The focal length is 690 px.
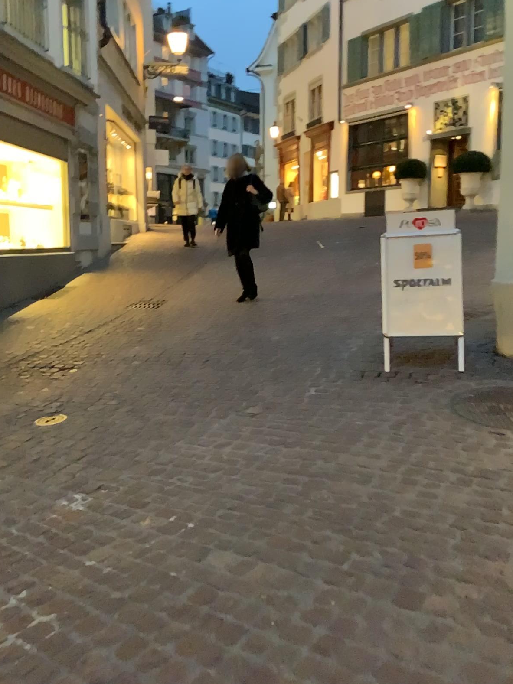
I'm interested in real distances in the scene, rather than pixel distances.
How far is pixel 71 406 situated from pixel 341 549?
7.94 ft

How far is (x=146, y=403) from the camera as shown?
14.3 ft

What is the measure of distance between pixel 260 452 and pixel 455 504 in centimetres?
106

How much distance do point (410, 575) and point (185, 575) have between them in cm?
77

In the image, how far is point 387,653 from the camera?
1.94 m

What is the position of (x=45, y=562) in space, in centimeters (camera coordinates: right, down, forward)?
(-78, 82, 262)

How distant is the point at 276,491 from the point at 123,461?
89 cm

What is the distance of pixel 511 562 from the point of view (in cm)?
234

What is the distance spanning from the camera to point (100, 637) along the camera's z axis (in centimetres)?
215

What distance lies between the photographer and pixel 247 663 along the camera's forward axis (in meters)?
1.96

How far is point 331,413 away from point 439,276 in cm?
139

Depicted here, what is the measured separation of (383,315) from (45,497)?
2564mm

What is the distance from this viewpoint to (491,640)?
6.43 ft

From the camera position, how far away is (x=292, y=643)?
6.63ft

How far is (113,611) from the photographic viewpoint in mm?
2272

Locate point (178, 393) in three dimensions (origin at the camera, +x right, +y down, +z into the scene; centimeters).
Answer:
(-50, 34, 452)

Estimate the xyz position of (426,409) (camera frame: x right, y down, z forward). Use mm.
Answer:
(960, 384, 3899)

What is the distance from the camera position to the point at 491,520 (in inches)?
103
